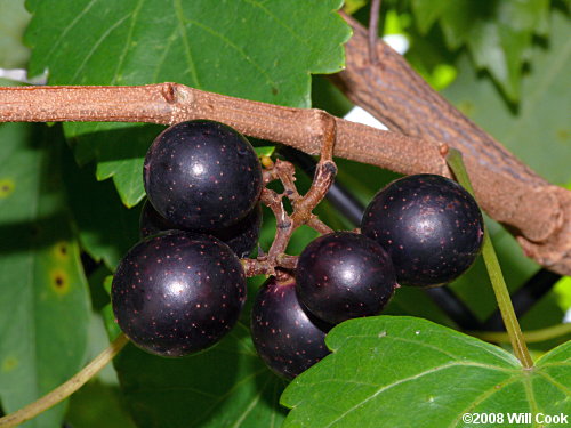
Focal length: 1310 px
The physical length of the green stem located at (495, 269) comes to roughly 31 mm.
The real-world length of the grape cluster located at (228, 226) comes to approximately 46 mm.
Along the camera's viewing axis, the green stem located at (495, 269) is 182 mm out.
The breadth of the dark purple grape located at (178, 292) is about 17 mm.
